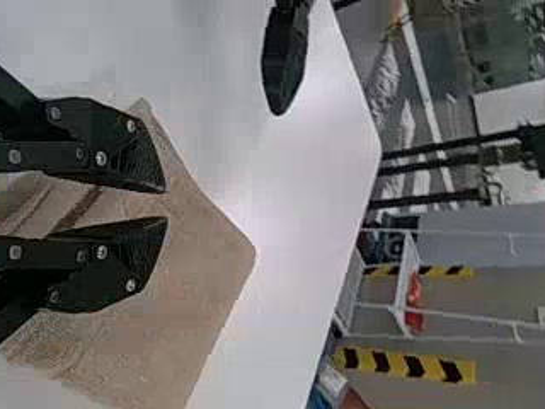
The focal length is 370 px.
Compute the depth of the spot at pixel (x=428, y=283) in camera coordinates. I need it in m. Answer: Depth: 2.33 meters.
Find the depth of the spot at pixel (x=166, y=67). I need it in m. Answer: 0.37 meters, roughly.
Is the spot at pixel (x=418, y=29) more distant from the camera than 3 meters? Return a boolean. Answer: true
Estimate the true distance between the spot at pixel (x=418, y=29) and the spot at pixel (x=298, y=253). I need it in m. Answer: Straight line: 5.84 meters.
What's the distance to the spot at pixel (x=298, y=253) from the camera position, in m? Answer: Roughly 0.55 meters from the viewpoint.
